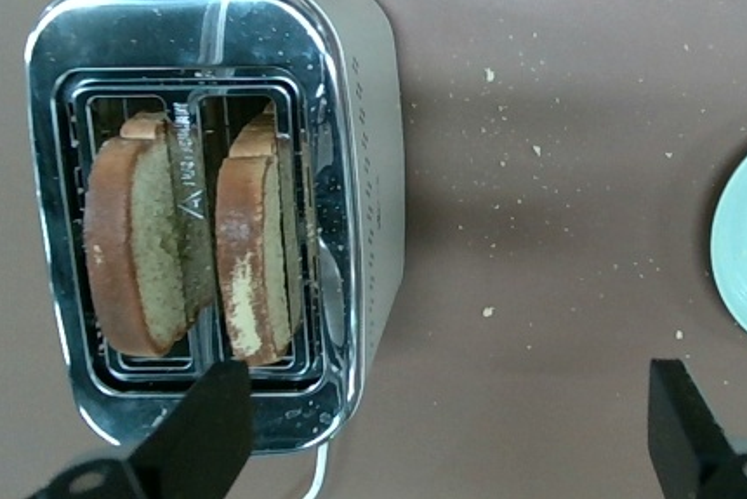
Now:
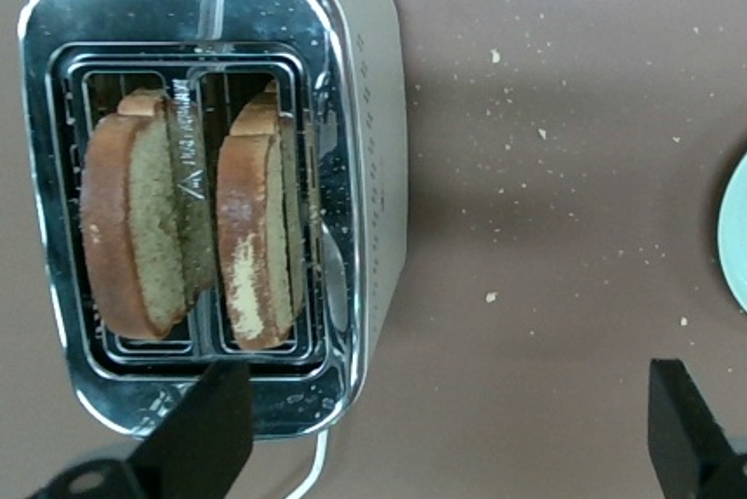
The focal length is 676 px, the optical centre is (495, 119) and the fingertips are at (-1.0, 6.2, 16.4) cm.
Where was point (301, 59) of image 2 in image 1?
[297, 83]
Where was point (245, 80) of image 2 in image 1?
[244, 102]
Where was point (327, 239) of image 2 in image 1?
[324, 256]
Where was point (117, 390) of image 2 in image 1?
[119, 407]
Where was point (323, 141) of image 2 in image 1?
[320, 161]
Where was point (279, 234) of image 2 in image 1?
[276, 252]
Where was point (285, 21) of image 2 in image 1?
[282, 46]
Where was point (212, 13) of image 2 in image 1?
[213, 38]
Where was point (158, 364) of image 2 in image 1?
[160, 380]
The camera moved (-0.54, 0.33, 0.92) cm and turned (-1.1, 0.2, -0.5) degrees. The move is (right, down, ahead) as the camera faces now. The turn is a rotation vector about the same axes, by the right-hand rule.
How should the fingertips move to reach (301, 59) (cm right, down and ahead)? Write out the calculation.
In image 1: (297, 83)
Lens distortion: small
With the camera's turn undone = (297, 83) rotated by (1.1, -0.2, 0.5) degrees = (295, 68)
Parallax in y = 68 - 59 = 9 px, too small to triangulate
Depth by eye: about 30.0 cm
Right of the camera = (x - centre x) * depth / focal length = (301 - 495) * 30.0 / 676 = -8.6 cm
Down from the camera = (y - centre y) * depth / focal length = (59 - 119) * 30.0 / 676 = -2.7 cm
Offset = (right, down, depth) - fingertips = (-8.6, -2.7, 30.0) - (-1.0, 6.2, 16.4) = (-7.6, -8.9, 13.6) cm
If I closed now, would that point be between the fingertips? no
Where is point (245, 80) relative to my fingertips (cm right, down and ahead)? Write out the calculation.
In image 1: (244, 102)
Lens distortion: small
With the camera's turn undone = (244, 102) rotated by (1.1, -0.2, 0.5) degrees = (241, 87)
Parallax in y = 87 - 80 = 7 px, too small to triangulate
Depth by eye: about 33.1 cm
Right of the camera = (x - centre x) * depth / focal length = (245 - 495) * 33.1 / 676 = -12.2 cm
Down from the camera = (y - centre y) * depth / focal length = (80 - 119) * 33.1 / 676 = -1.9 cm
Offset = (right, down, depth) - fingertips = (-12.2, -1.9, 33.1) - (-1.0, 6.2, 16.4) = (-11.2, -8.1, 16.7) cm
If I closed now, would that point be between the fingertips? no
